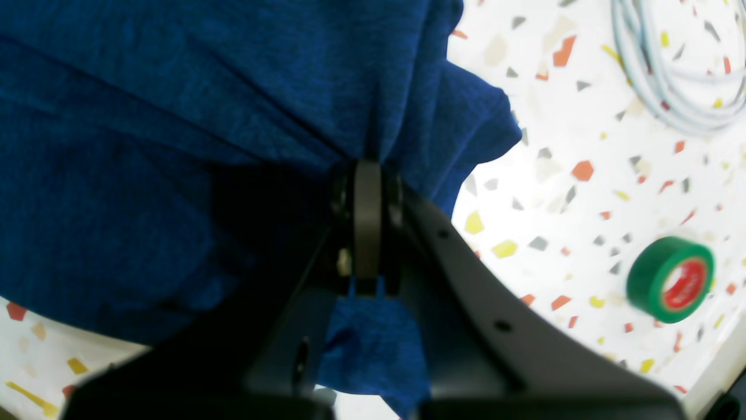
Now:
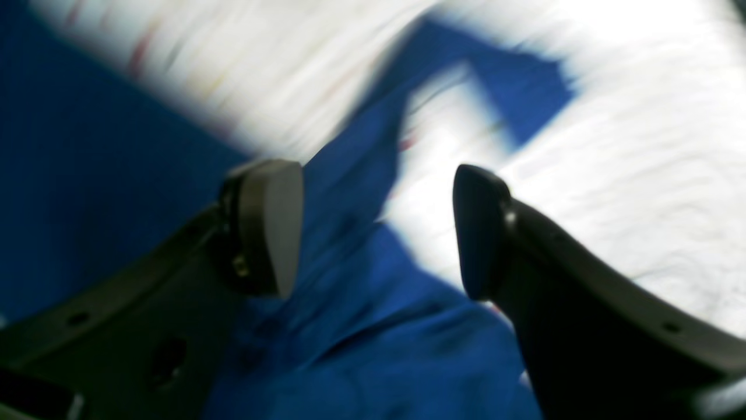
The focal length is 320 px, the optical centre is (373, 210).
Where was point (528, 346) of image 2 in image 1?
on the gripper
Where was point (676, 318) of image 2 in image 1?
on the gripper
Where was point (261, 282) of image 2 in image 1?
on the gripper
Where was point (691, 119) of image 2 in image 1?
out of view
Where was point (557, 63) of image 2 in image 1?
out of view
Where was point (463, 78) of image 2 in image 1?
out of view
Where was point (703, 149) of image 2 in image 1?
out of view
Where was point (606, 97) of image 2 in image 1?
out of view
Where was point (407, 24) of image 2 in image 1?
out of view
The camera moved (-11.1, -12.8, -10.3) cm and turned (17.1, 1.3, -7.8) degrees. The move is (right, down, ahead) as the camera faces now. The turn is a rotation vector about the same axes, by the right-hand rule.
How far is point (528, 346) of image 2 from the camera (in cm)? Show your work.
In image 1: it moves with the camera, so can't triangulate
Depth by eye ≈ 7.6 cm
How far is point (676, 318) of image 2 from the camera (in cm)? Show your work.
In image 1: it moves with the camera, so can't triangulate
Depth by eye ≈ 5.2 cm
